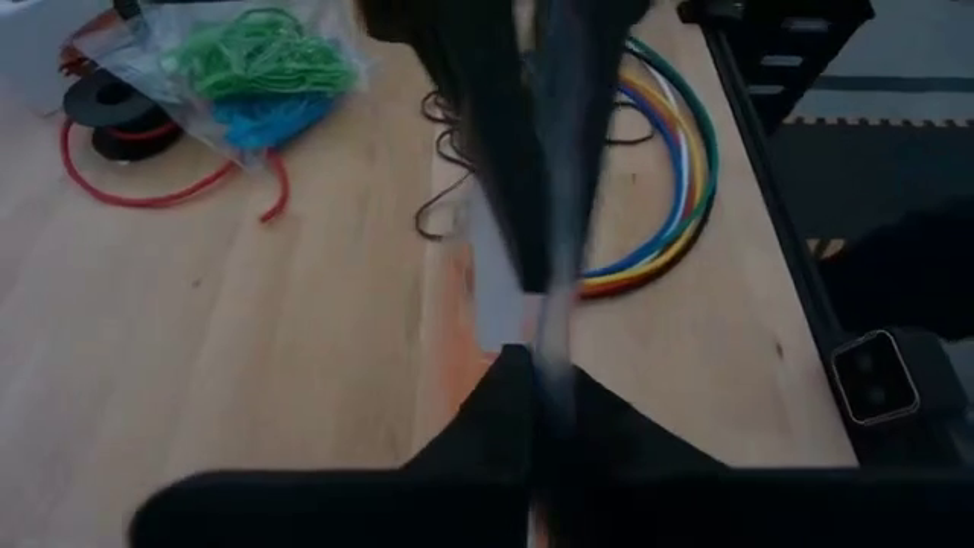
Quick sanity check: is the black spool closer than 20 in to the end effector tips? Return a boolean.
Answer:
true
